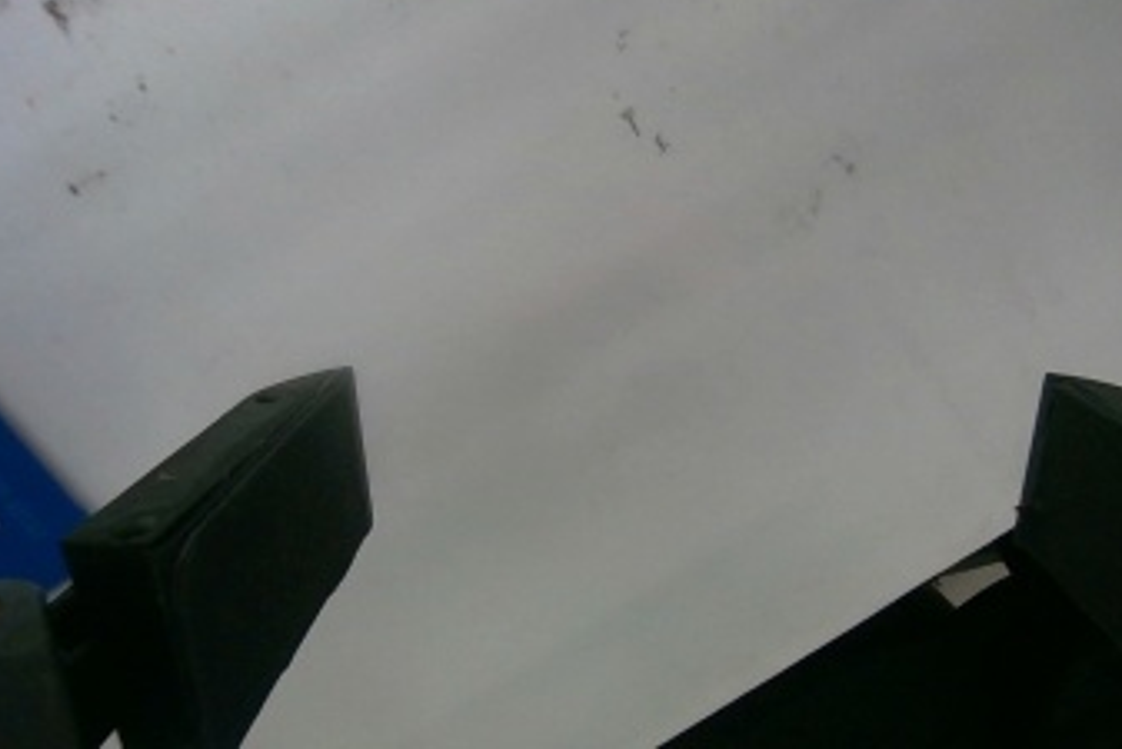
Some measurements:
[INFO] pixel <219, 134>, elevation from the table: 0.0 inches.
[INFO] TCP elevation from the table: 3.5 inches.
